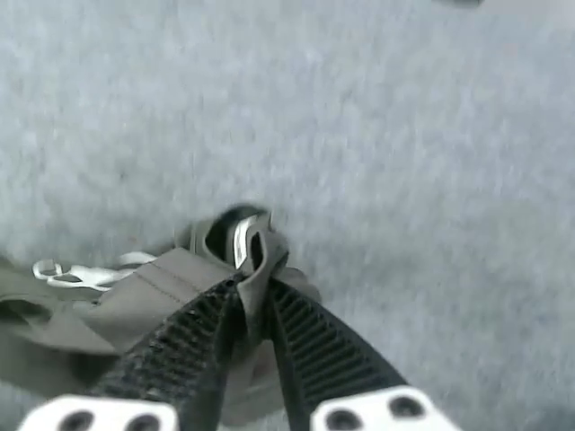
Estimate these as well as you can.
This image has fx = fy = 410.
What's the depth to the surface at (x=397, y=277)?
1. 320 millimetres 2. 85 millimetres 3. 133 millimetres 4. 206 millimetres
1.
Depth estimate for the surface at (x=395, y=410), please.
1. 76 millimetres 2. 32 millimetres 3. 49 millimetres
1.
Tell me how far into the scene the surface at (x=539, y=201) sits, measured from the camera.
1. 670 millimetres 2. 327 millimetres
2.
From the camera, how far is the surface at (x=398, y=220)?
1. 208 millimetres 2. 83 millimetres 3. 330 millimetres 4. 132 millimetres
3.
